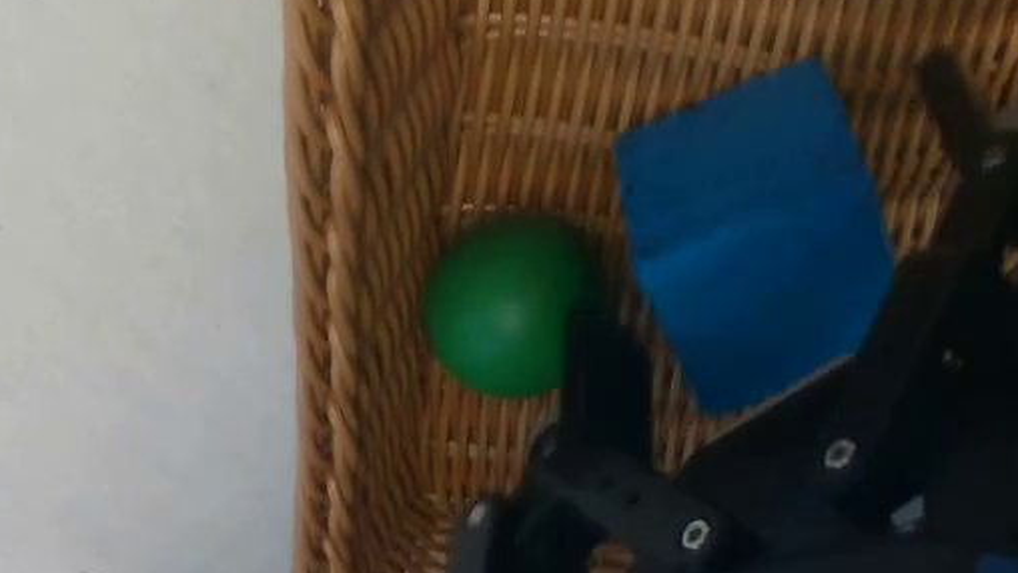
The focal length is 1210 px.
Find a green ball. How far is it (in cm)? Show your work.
Position in the image: (503, 295)
Opposite edges: (471, 385), (547, 217)
Span in pixels = √((547 − 471)² + (385 − 217)²) = 184 px
Real span ≈ 4.4 cm
Distance from the camera = focal length × real span / span in pixels = 1210 × 4.4 / 184 = 28.9 cm
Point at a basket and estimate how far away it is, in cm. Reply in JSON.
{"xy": [485, 25], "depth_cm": 26.7}
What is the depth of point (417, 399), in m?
0.327
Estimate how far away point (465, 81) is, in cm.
27.6
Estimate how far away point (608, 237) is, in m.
0.305
